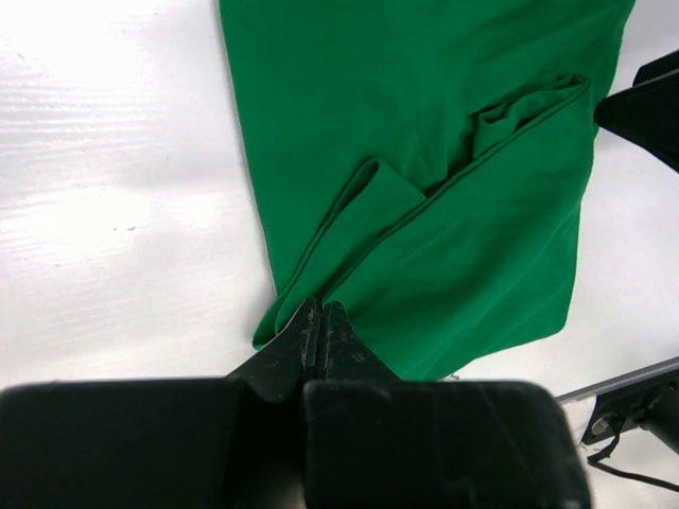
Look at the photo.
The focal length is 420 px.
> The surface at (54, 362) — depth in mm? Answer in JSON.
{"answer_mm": 220}
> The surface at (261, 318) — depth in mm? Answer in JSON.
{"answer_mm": 252}
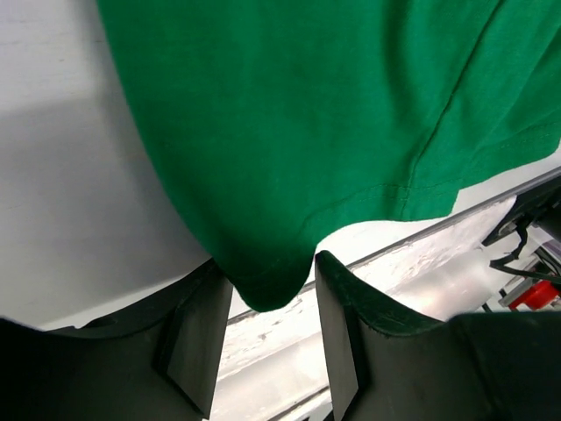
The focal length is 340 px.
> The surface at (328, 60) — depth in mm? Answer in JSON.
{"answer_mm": 94}
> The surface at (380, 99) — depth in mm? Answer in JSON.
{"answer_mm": 112}
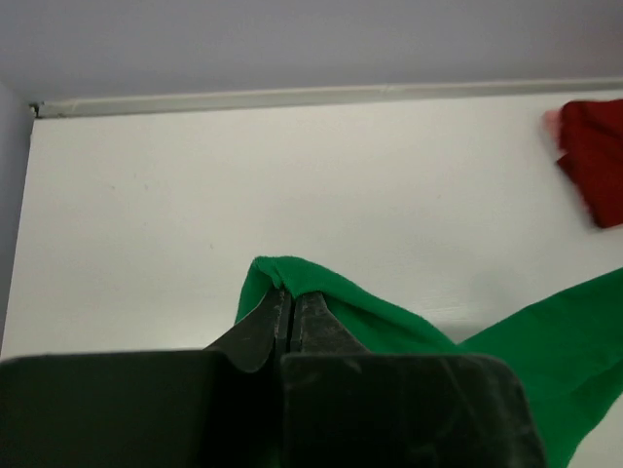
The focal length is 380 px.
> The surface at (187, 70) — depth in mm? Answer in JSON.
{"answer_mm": 606}
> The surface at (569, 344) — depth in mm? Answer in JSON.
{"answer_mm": 322}
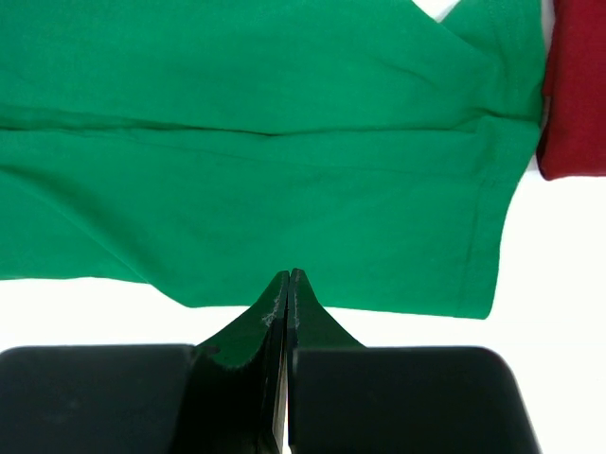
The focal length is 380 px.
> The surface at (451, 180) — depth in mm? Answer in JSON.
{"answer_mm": 232}
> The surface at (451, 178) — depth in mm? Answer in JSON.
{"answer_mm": 231}
